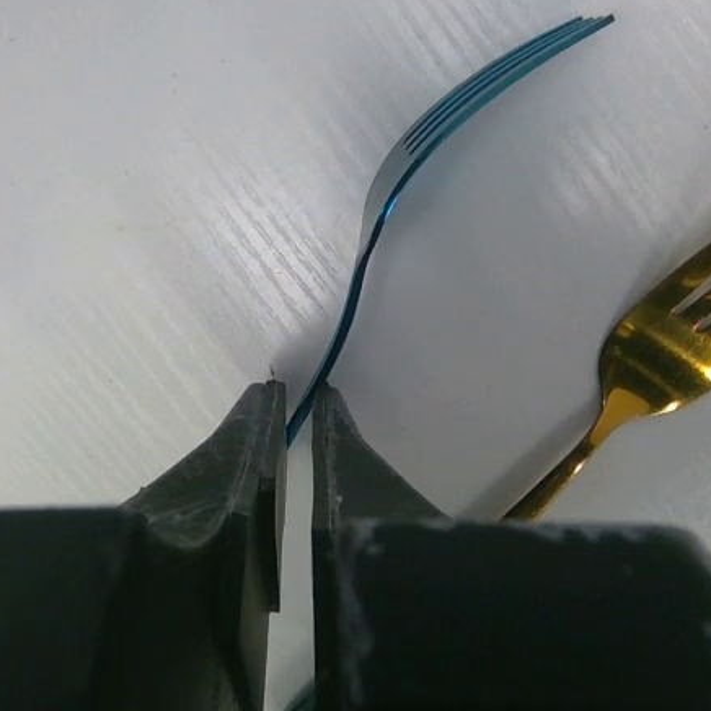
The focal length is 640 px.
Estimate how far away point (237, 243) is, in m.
0.14
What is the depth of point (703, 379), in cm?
12.7
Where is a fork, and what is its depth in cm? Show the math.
Location: (684, 340)
Edges: (643, 298), (710, 388)
Size in the image = sqrt((710 - 643)^2 + (388 - 298)^2) = 112 px
True size ≈ 2.3 cm
Depth = focal length * true size / size in the image = 640 * 2.3 / 112 = 13.1 cm
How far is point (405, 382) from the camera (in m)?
0.14
